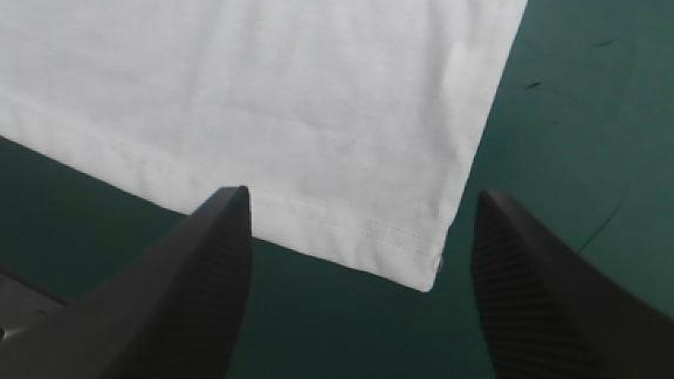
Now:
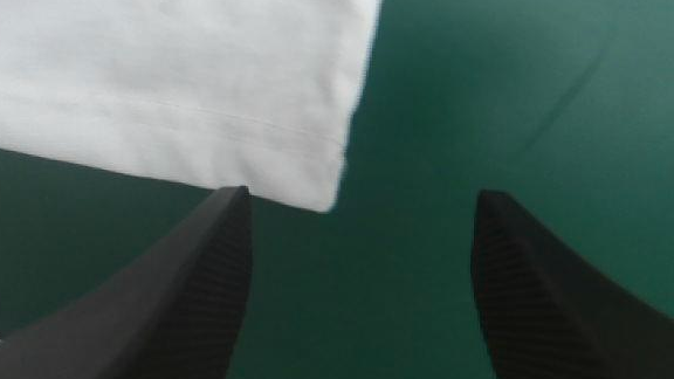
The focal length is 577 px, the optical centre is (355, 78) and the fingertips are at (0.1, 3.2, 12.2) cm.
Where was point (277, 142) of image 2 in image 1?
[398, 241]
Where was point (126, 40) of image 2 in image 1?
[315, 167]
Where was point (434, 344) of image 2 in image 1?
out of view
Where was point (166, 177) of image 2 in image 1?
[325, 257]
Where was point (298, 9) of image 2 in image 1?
[422, 158]
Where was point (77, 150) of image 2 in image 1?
[273, 233]
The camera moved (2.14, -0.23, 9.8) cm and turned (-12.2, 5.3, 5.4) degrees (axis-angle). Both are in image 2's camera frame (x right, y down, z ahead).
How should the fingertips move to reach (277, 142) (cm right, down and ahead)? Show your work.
Same point in image 1: (398, 241)
Lens distortion: small
With the camera's turn undone = (398, 241) rotated by (12.2, -5.3, -5.4) degrees = (353, 112)
Disparity in x = 353 − 277 = 76 px
Pixels from centre = 353 − 355 = -2 px
Depth = (focal length × move right − pixels from centre × move ahead) / disparity = (577 × 2.14 − (-2) × 9.8) / 76 = (1234.78 − (-19.6)) / 76 = 1254.38 / 76 = 16.5 cm
Right of the camera = (x − centre x) × depth / focal length = (277 − 355) × 16.5 / 577 = -2.2 cm
Down from the camera = (y − centre y) × depth / focal length = (142 − 78) × 16.5 / 577 = 1.8 cm
Offset = (right, down, depth) − fingertips = (-2.2, 1.8, 16.5) − (0.1, 3.2, 12.2) = (-2.3, -1.4, 4.3) cm
Is that point where the fingertips would close? no
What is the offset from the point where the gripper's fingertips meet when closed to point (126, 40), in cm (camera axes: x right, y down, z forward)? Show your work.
Same point in image 1: (315, 167)
Lens distortion: small
With the camera's turn undone = (315, 167) rotated by (12.2, -5.3, -5.4) degrees = (264, 50)
Disparity in x = 264 − 126 = 138 px
Pixels from centre = 264 − 355 = -91 px
Depth = (focal length × move right − pixels from centre × move ahead) / disparity = (577 × 2.14 − (-91) × 9.8) / 138 = (1234.78 − (-891.8)) / 138 = 2126.58 / 138 = 15.4 cm
Right of the camera = (x − centre x) × depth / focal length = (126 − 355) × 15.4 / 577 = -6.1 cm
Down from the camera = (y − centre y) × depth / focal length = (40 − 78) × 15.4 / 577 = -1.0 cm
Offset = (right, down, depth) − fingertips = (-6.1, -1.0, 15.4) − (0.1, 3.2, 12.2) = (-6.2, -4.2, 3.2) cm
Is that point where the fingertips would close? no
